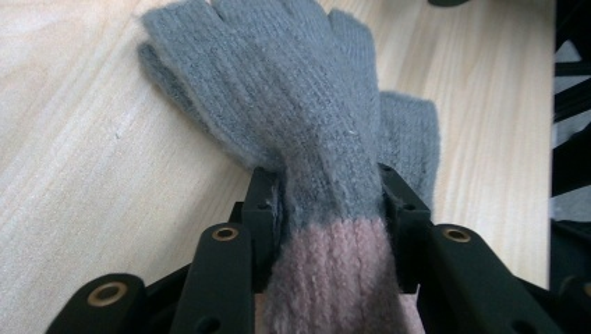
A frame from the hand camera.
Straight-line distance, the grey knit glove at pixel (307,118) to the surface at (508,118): 14.9 cm.
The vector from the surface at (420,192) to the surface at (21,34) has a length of 15.3 cm.
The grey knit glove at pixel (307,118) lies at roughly 8.4 cm from the camera.
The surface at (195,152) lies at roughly 11.1 cm from the camera.
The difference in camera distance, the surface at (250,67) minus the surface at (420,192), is -2.3 cm.
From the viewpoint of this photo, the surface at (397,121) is 12.7 cm away.
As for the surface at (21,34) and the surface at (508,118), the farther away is the surface at (508,118).
